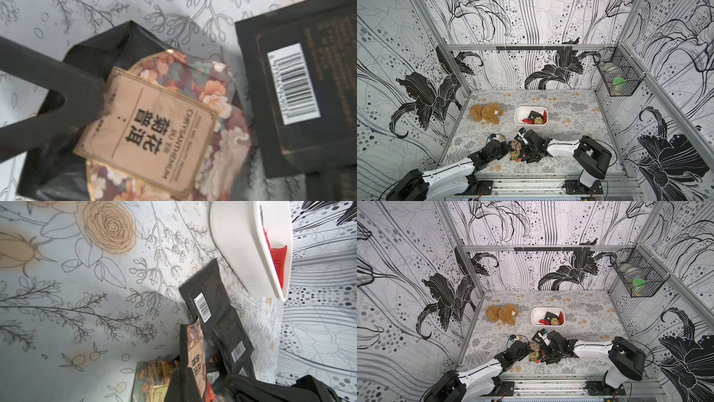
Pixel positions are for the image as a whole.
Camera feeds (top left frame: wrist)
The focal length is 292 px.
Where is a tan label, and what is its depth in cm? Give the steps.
Position in the image: (148, 132)
Endpoints: (102, 113), (205, 156)
Size in the image = √((205 - 102)² + (156 - 113)²) = 112 px
Actual size ≈ 4.7 cm
Distance = focal length × actual size / size in the image = 292 × 4.7 / 112 = 12.3 cm
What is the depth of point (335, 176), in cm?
12.2
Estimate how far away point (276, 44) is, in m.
0.148
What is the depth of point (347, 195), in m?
0.117
